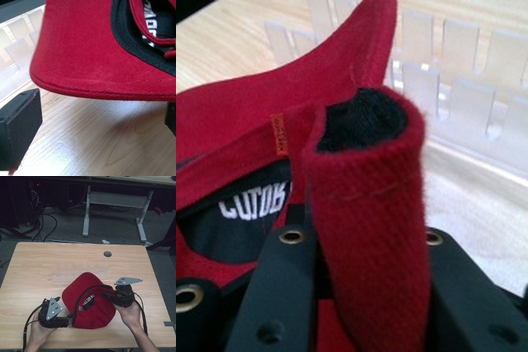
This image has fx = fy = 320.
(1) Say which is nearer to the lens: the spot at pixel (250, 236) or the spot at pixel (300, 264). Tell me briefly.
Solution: The spot at pixel (300, 264), by the look of it.
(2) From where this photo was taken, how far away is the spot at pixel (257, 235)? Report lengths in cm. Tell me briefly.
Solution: About 17.9 centimetres from the camera.
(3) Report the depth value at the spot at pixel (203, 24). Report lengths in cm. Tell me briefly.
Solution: 44.1 centimetres or so.
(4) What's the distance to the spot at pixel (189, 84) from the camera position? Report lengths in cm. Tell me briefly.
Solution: Around 36.5 centimetres.
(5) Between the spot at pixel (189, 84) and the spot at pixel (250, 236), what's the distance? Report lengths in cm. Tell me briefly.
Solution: Roughly 27.3 centimetres.
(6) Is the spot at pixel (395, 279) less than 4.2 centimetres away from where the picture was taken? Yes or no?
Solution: No.
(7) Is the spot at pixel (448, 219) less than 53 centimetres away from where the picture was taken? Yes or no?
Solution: Yes.
